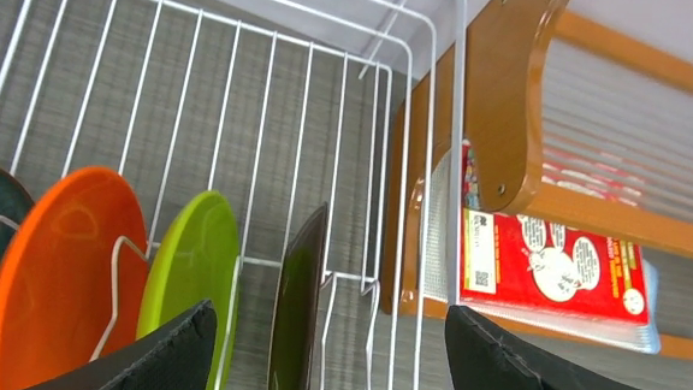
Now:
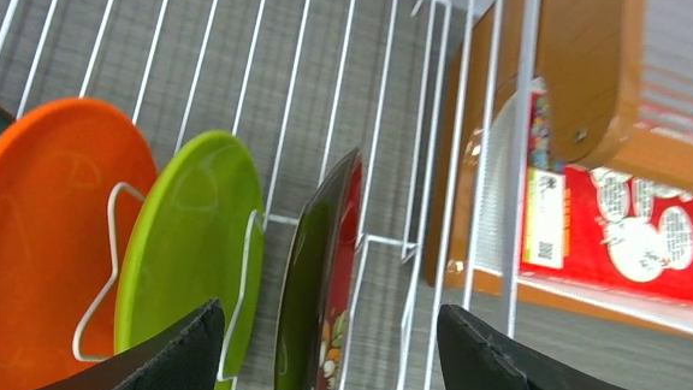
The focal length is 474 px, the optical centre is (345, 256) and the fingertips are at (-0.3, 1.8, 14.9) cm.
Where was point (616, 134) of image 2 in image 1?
[528, 189]
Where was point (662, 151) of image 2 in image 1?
[565, 200]
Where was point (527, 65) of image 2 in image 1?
[458, 126]
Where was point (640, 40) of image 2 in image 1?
[540, 114]
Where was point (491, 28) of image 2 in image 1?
[427, 94]
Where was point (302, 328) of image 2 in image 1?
[293, 352]
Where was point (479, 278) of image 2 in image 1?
[428, 305]
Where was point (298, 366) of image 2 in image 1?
[290, 385]
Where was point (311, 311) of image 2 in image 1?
[302, 336]
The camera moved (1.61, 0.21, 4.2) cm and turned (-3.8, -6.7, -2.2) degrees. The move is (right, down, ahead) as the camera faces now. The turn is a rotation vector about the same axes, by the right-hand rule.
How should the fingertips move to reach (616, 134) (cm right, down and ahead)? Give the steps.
In image 1: (528, 189)
Lens distortion: small
Without the rotation = (528, 189) rotated by (3.8, 6.7, 2.2) degrees = (601, 161)
Disparity in y = 161 - 134 = 27 px
Pixels from centre = 161 - 256 = -95 px
Depth = (focal length * move down - pixels from centre * move ahead) / disparity = (474 * 0.21 - (-95) * 4.2) / 27 = (99.54 - (-399)) / 27 = 498.54 / 27 = 18.5 cm
Right of the camera ~ 10.8 cm
Down from the camera ~ -4.8 cm
From the fingertips = (right, down, depth) - fingertips = (10.8, -4.8, 18.5) - (-0.3, 1.8, 14.9) = (11.1, -6.6, 3.6) cm
Between the fingers? no
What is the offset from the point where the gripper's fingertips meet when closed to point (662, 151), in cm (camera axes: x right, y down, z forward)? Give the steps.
In image 1: (565, 200)
Lens distortion: small
Without the rotation = (565, 200) rotated by (3.8, 6.7, 2.2) degrees = (642, 173)
Disparity in y = 173 - 151 = 22 px
Pixels from centre = 173 - 256 = -83 px
Depth = (focal length * move down - pixels from centre * move ahead) / disparity = (474 * 0.21 - (-83) * 4.2) / 22 = (99.54 - (-348.6)) / 22 = 448.14 / 22 = 20.4 cm
Right of the camera ~ 13.8 cm
Down from the camera ~ -4.6 cm
From the fingertips = (right, down, depth) - fingertips = (13.8, -4.6, 20.4) - (-0.3, 1.8, 14.9) = (14.1, -6.4, 5.5) cm
Between the fingers? no
